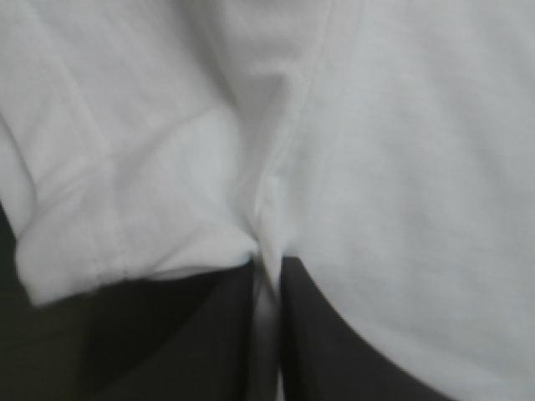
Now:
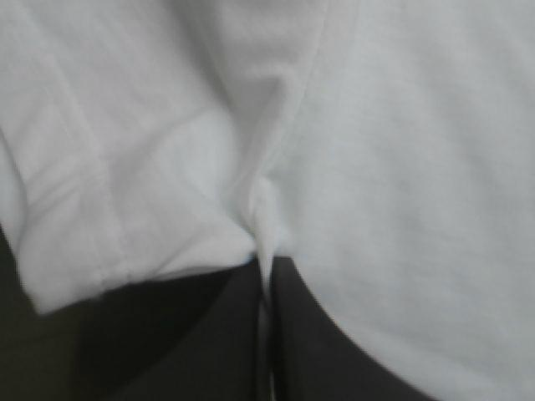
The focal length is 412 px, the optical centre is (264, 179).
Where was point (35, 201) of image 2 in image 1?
[33, 195]
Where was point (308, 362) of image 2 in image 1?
on the gripper
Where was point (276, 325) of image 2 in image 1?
[286, 323]
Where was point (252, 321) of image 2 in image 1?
on the gripper
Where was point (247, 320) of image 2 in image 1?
on the gripper
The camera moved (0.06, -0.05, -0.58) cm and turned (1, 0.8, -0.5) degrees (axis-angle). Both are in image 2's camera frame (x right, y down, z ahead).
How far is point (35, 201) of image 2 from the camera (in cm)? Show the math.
Match in image 1: (33, 195)
Lens distortion: small
Without the rotation = (33, 195) rotated by (-1, -0.8, 0.5) degrees = (25, 200)
Shift in x = 25 - 35 = -10 px
Pixels from centre = 25 - 264 = -239 px
Depth = (focal length * move right - pixels from centre * move ahead) / shift = (412 * 0.06 - (-239) * (-0.58)) / (-10) = (24.72 - 138.62) / (-10) = -113.9 / (-10) = 11.4 cm
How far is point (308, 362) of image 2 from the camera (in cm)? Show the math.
Match in image 1: it moves with the camera, so can't triangulate
Depth by eye ~ 6.9 cm
